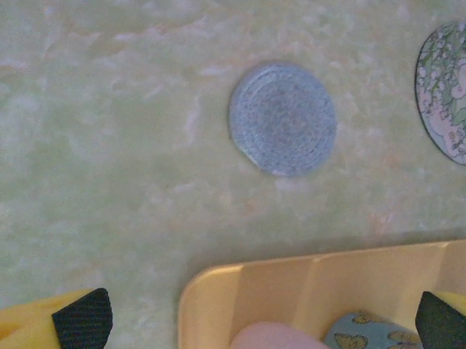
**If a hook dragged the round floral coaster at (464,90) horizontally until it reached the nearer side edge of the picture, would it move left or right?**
right

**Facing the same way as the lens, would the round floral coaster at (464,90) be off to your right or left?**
right

